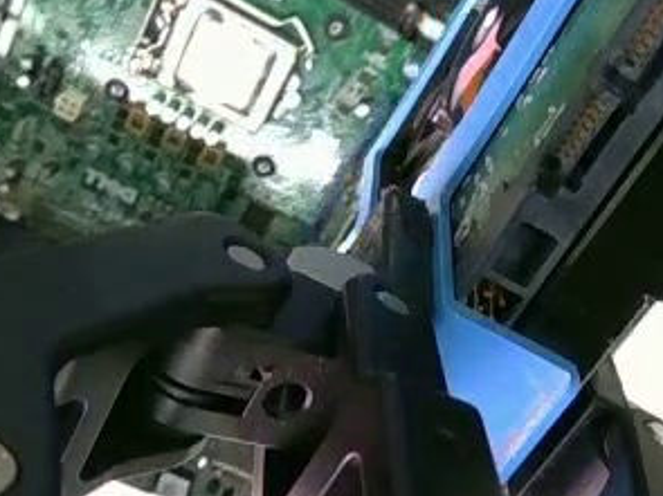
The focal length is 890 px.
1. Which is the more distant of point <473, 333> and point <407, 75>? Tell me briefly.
Between point <407, 75> and point <473, 333>, the one that lies farther from the camera is point <407, 75>.
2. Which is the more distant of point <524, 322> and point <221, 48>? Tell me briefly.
Between point <221, 48> and point <524, 322>, the one that lies farther from the camera is point <221, 48>.
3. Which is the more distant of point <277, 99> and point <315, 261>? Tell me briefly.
Between point <315, 261> and point <277, 99>, the one that lies farther from the camera is point <277, 99>.
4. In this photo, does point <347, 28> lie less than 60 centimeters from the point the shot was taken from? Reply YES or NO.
YES
